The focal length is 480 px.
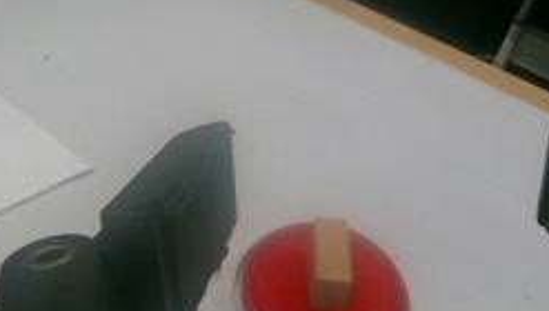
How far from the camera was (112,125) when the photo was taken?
0.31 meters

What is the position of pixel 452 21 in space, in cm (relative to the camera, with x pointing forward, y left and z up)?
(175.2, -67.9, 51.5)

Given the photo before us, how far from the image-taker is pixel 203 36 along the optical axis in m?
0.42

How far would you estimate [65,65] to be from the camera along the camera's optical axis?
0.35 m

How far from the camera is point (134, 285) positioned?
0.07 metres

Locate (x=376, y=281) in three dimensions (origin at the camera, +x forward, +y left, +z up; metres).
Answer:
(0.223, -0.048, -0.059)

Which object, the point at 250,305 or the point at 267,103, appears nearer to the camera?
the point at 250,305

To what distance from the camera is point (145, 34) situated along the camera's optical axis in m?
0.41

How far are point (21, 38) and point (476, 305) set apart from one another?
350mm

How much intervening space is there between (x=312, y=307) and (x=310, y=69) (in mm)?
242

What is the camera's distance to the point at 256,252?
0.747 ft

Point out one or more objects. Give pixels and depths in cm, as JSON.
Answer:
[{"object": "block", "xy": [327, 265], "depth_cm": 19.8}]

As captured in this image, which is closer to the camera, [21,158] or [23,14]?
[21,158]

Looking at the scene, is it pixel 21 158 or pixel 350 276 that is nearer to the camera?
pixel 350 276

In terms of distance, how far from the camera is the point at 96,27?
40.1 cm

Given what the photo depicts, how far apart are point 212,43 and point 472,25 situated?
5.112 feet

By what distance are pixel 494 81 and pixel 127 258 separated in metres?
0.49

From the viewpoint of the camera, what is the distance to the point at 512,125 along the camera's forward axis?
1.273ft
